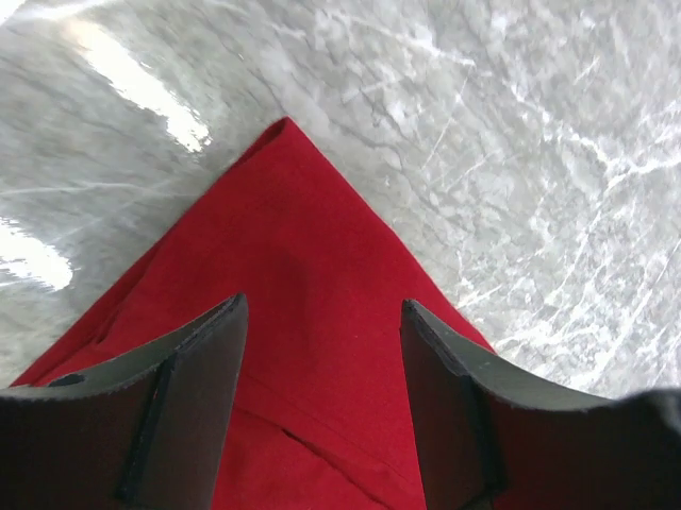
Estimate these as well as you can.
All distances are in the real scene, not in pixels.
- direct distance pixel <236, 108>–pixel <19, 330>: 0.136 m
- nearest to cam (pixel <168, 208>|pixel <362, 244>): Pixel <168, 208>
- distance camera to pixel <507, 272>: 0.300 m
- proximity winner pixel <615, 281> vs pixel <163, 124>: Pixel <163, 124>
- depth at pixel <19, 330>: 0.177 m
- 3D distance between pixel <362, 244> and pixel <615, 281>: 0.266 m
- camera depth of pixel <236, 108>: 0.192 m
